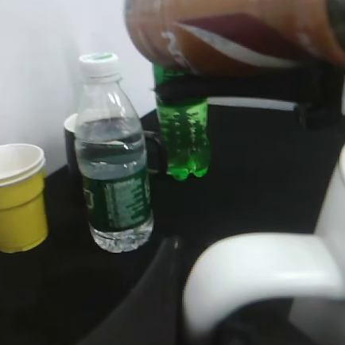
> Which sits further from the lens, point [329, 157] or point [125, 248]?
point [329, 157]
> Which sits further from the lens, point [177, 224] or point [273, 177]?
point [273, 177]
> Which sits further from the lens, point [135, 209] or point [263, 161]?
point [263, 161]
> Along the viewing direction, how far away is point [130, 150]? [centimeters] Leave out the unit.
32.4
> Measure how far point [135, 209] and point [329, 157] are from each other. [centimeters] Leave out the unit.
28.3
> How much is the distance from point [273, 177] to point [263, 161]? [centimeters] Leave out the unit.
4.1
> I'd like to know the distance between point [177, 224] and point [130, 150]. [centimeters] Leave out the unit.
10.5
